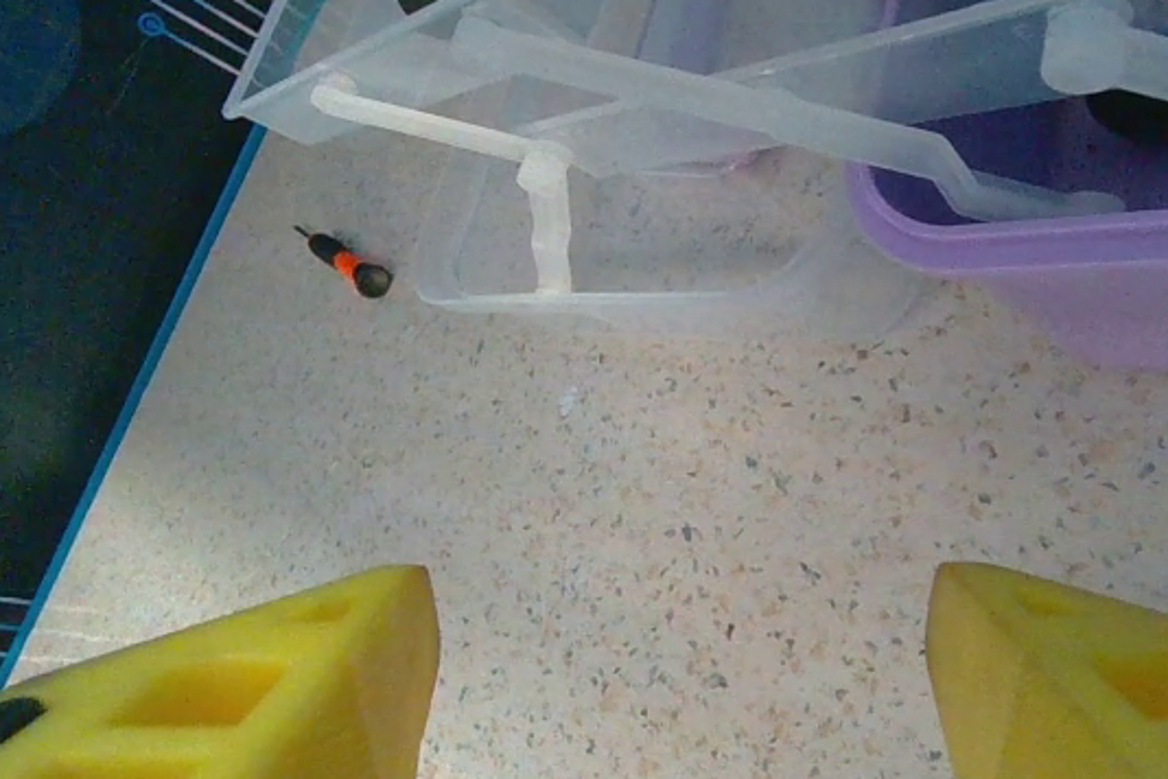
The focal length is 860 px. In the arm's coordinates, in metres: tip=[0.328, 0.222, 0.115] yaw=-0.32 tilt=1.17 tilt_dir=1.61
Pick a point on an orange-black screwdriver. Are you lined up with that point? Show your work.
Orange-black screwdriver: pixel (370, 281)
Spot straight below the gripper: (1035, 708)
Gap right in the image ≈ -0.261 m
Gap up in the image ≈ 0.204 m
Image right, in the arm's axes = (cos(yaw), sin(yaw)) = (cos(-0.32), sin(-0.32)) = (0.949, -0.315)
Image up, in the arm's axes = (-sin(yaw), cos(yaw)) = (0.315, 0.949)
Move = gap right × image right + gap up × image up = -0.261 × (0.949, -0.315) + 0.204 × (0.315, 0.949) = (-0.183, 0.276) m
Goal = tip + move = (0.328, 0.222) + (-0.183, 0.276) = (0.145, 0.498) m
Distance to move = √((-0.183)² + 0.276²) = 0.331 m
Lined up (within 0.02 m)? 0.331 ≥ 0.02, so no
